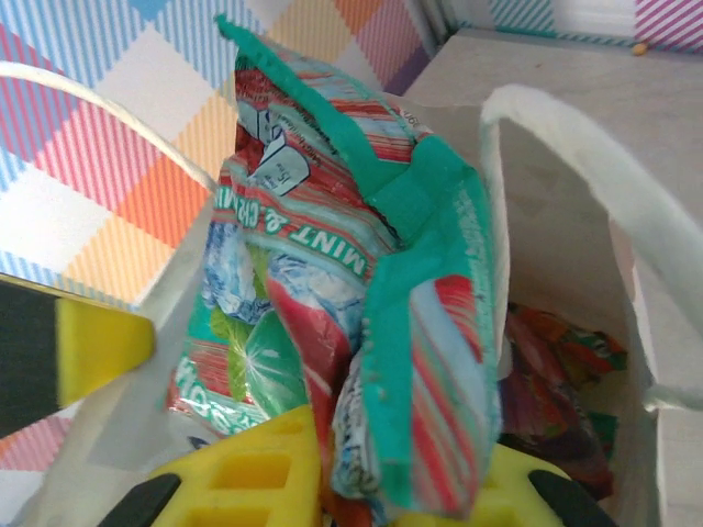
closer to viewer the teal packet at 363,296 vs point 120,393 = the teal packet at 363,296
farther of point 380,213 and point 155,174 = point 155,174
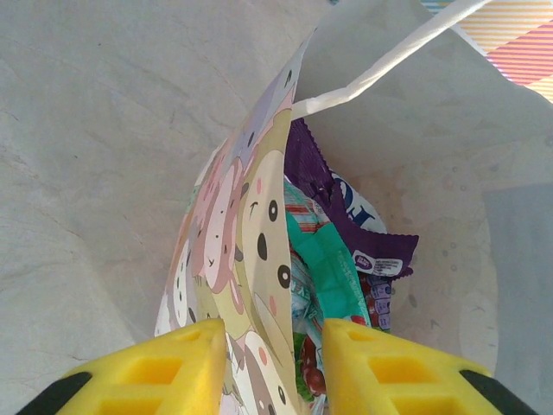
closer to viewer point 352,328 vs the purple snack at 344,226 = point 352,328
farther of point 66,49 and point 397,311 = point 66,49
